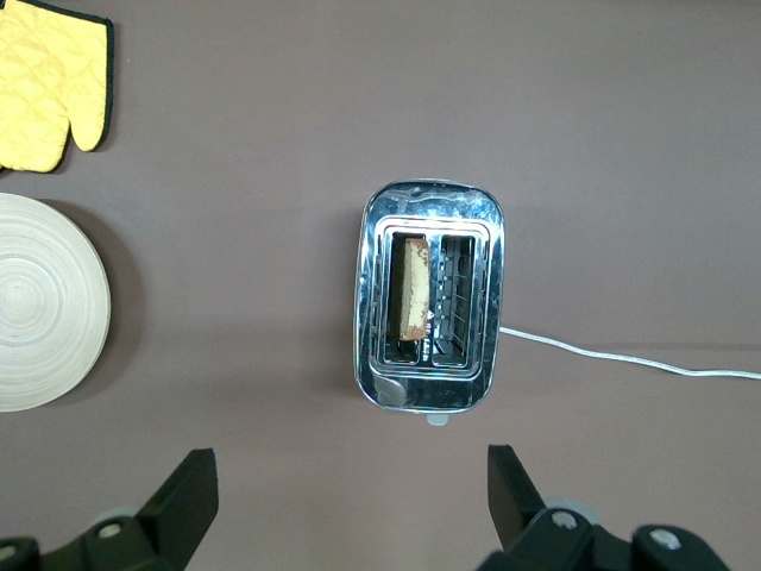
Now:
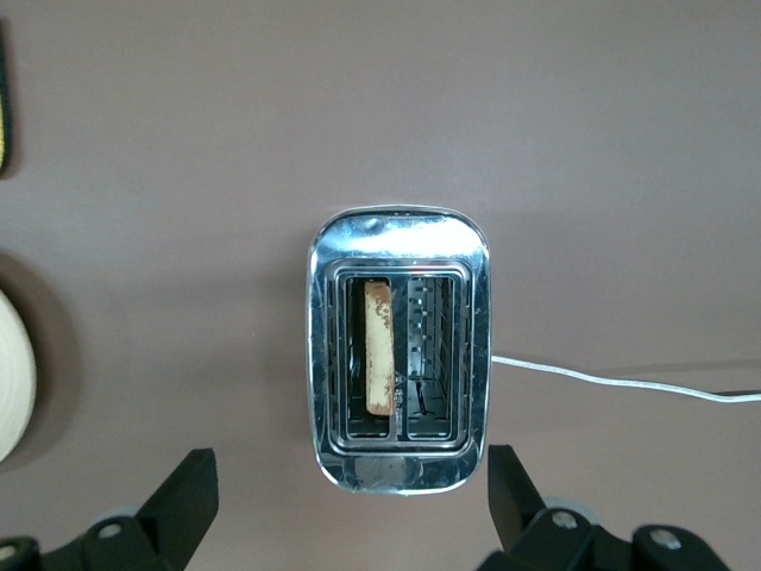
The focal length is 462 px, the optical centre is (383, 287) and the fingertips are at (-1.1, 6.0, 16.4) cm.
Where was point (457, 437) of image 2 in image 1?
[471, 367]
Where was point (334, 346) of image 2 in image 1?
[379, 286]
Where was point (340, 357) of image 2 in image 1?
[383, 296]
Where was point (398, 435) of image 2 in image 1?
[425, 362]
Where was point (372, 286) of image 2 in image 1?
[413, 238]
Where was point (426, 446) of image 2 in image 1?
[446, 372]
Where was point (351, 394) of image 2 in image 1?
[389, 328]
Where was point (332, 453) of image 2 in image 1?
[370, 374]
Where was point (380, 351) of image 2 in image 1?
[420, 283]
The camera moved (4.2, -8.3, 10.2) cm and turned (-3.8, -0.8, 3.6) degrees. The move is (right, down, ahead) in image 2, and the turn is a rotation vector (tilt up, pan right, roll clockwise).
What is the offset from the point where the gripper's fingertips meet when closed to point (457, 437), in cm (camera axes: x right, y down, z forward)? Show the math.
Match in image 1: (471, 367)
Lens distortion: small
Without the rotation = (471, 367) rotated by (3.8, 0.8, -3.6) degrees = (481, 330)
Shift in y = 330 - 437 = -107 px
Pixels from centre = 330 - 287 = 43 px
Depth = (focal length × move down - pixels from centre × move ahead) / shift = (462 × (-8.3) - 43 × 10.2) / (-107) = (-3834.6 - 438.6) / (-107) = -4273.2 / (-107) = 39.9 cm
Right of the camera = (x - centre x) × depth / focal length = (457 - 383) × 39.9 / 462 = 6.4 cm
Down from the camera = (y - centre y) × depth / focal length = (437 - 287) × 39.9 / 462 = 13.0 cm
Offset = (right, down, depth) - fingertips = (6.4, 13.0, 39.9) - (-1.1, 6.0, 16.4) = (7.5, 7.0, 23.5) cm
Between the fingers? no
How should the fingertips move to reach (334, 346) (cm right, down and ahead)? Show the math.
Match in image 1: (379, 286)
Lens distortion: small
Without the rotation = (379, 286) rotated by (3.8, 0.8, -3.6) degrees = (384, 255)
Shift in y = 255 - 346 = -91 px
Pixels from centre = 255 - 287 = -32 px
Depth = (focal length × move down - pixels from centre × move ahead) / shift = (462 × (-8.3) - (-32) × 10.2) / (-91) = (-3834.6 - (-326.4)) / (-91) = -3508.2 / (-91) = 38.6 cm
Right of the camera = (x - centre x) × depth / focal length = (334 - 383) × 38.6 / 462 = -4.1 cm
Down from the camera = (y - centre y) × depth / focal length = (346 - 287) × 38.6 / 462 = 4.9 cm
Offset = (right, down, depth) - fingertips = (-4.1, 4.9, 38.6) - (-1.1, 6.0, 16.4) = (-3.0, -1.1, 22.2) cm
Between the fingers? no
